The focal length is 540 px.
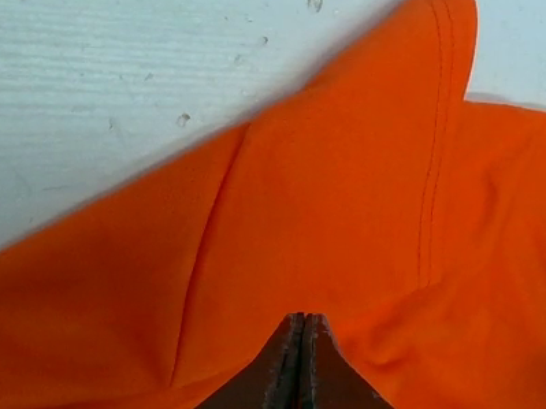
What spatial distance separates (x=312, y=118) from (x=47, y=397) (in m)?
0.130

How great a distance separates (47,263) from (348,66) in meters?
0.127

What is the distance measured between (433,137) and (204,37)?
11.1 cm

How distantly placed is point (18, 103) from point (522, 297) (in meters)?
0.285

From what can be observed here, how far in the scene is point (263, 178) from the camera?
200 millimetres

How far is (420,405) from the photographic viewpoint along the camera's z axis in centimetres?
27.9

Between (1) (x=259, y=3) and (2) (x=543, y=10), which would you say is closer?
(1) (x=259, y=3)

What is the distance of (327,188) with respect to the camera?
0.214 meters

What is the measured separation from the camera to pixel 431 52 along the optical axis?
0.724 ft

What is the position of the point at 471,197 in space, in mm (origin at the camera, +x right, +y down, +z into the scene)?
(101, -4, 264)

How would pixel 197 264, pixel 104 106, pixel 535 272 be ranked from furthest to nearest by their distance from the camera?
pixel 535 272
pixel 197 264
pixel 104 106

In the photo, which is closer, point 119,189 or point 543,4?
point 119,189

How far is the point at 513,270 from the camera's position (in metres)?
0.302

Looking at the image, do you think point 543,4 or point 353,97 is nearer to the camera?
point 353,97

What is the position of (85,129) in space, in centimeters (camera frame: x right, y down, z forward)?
(-5.6, -2.3, 17.1)

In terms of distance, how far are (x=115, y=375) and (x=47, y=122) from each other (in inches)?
3.33

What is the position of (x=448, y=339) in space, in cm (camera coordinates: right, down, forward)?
(9.6, 7.5, 28.2)

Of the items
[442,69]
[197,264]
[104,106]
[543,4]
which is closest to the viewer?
[104,106]

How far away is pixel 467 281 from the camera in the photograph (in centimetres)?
27.9

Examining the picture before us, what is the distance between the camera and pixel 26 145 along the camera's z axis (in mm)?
163

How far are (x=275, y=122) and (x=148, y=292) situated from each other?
0.075m

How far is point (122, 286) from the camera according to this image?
0.182 metres

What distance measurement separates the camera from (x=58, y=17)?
0.161 m
